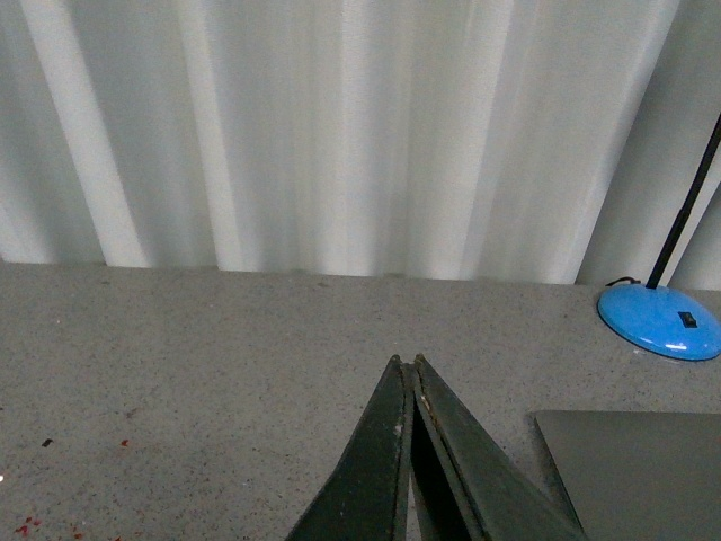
Can you tell if the spot at [29, 459] is closer to the camera than the spot at [256, 187]?
Options: No | Yes
=> Yes
The spot at [29, 459] is how far from the spot at [709, 179]?
Options: 121.5 centimeters | 76.0 centimeters | 47.6 centimeters
=> 76.0 centimeters
So how far away from us is the spot at [516, 133] in this picture?
Options: 52.8 centimeters | 88.0 centimeters | 31.7 centimeters
=> 52.8 centimeters
